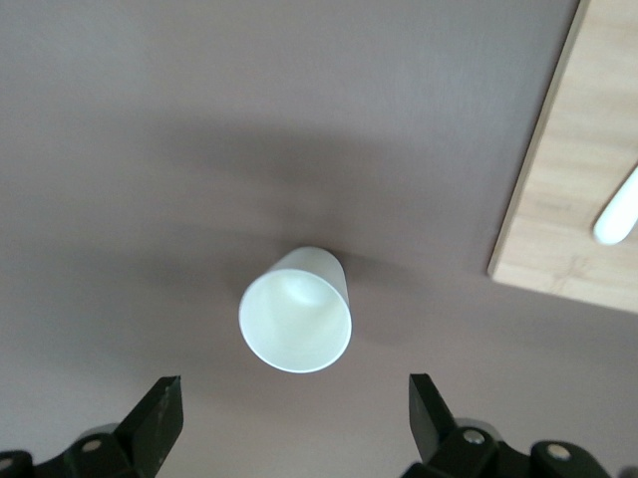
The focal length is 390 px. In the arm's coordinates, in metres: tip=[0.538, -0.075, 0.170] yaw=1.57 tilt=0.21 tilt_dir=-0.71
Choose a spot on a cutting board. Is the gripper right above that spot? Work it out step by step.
Cutting board: at (578, 179)
Spot straight below the gripper: (331, 266)
Error right in the image ≈ 0.176 m
Error up in the image ≈ 0.068 m
Image right, in the arm's axes = (cos(yaw), sin(yaw)) = (cos(1.57), sin(1.57)) = (0.001, 1.000)
Image up, in the arm's axes = (-sin(yaw), cos(yaw)) = (-1.000, 0.001)
Move = error right · image right + error up · image up = 0.176 · (0.001, 1.000) + 0.068 · (-1.000, 0.001) = (-0.068, 0.176) m
New position = tip + move = (0.538, -0.075) + (-0.068, 0.176) = (0.470, 0.101) m
Distance to move = √((-0.068)² + 0.176²) = 0.189 m
Lined up (within 0.02 m)? 0.189 ≥ 0.02, so no
